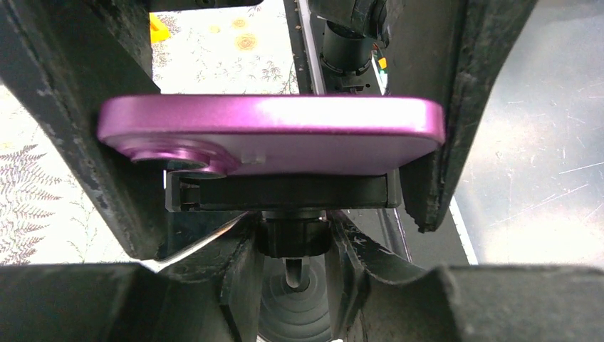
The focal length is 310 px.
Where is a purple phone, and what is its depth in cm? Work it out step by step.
Location: (223, 135)
Edges: (97, 136), (444, 136)
Apparent span = 444 - 97 = 347 px
True span ~ 6.6 cm
Depth = focal length * true span / apparent span = 310 * 6.6 / 347 = 5.9 cm
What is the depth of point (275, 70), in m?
0.417
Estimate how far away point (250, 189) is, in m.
0.098
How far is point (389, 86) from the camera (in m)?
0.100
